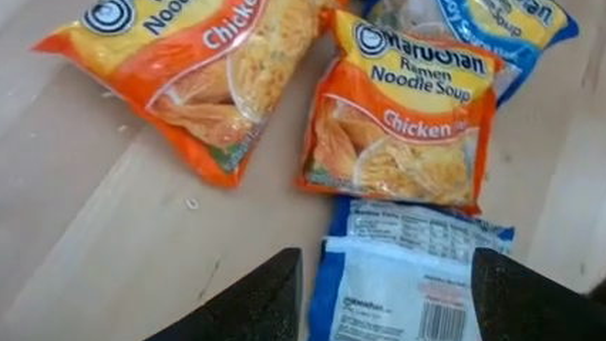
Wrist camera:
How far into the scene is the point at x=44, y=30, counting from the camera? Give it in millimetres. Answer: 265 mm
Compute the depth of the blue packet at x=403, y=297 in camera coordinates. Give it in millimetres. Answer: 280 mm
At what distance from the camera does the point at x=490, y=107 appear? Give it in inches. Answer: 12 in
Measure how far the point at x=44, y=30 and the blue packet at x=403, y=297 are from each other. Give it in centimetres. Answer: 26 cm
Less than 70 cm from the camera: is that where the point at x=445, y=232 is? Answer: Yes
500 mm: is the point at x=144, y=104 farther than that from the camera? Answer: No
